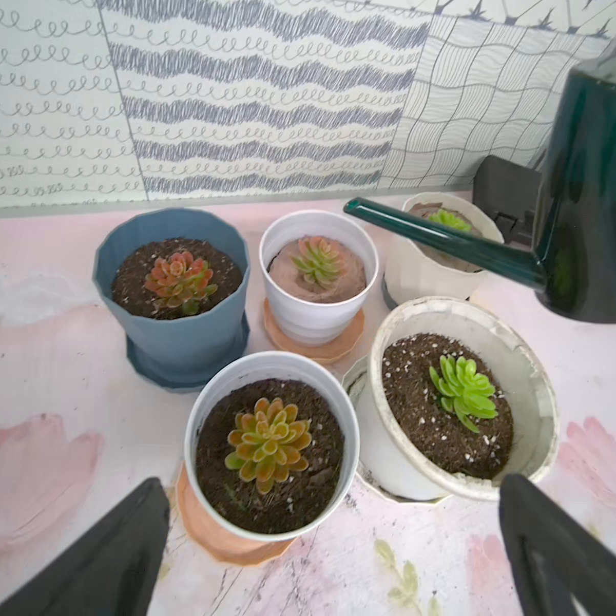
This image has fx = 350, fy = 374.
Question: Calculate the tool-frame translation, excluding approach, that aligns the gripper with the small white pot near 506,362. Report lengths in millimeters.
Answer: Right by 168 millimeters, down by 115 millimeters

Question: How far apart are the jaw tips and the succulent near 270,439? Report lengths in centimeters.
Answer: Around 17.7 centimeters

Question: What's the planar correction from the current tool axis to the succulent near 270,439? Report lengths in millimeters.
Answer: Left by 48 millimeters, down by 116 millimeters

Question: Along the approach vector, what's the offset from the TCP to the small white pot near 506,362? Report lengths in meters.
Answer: Around 0.212 meters

